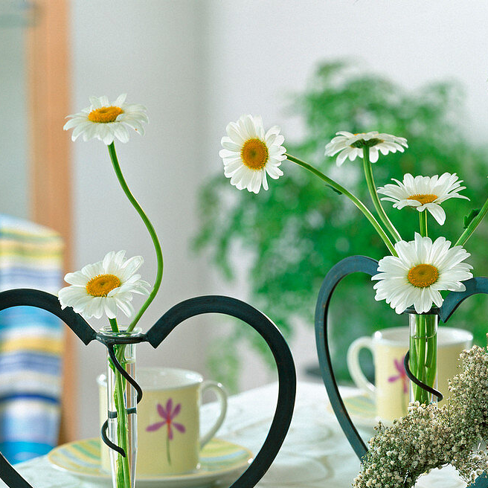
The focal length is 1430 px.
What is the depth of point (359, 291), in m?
2.656
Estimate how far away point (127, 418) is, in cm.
98.6
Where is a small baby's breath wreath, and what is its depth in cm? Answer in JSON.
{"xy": [460, 447], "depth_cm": 93.5}
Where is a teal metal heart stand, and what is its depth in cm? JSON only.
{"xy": [443, 318], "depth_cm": 104.8}
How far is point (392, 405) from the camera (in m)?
1.313
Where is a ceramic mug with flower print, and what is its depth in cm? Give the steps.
Pixel: (169, 419)
Edge pixels: (148, 476), (187, 371)
Size in the image = √((187 − 148)² + (476 − 371)²) = 112 px
Actual size ≈ 9.5 cm
Depth = focal length × actual size / size in the image = 1430 × 9.5 / 112 = 121.3 cm
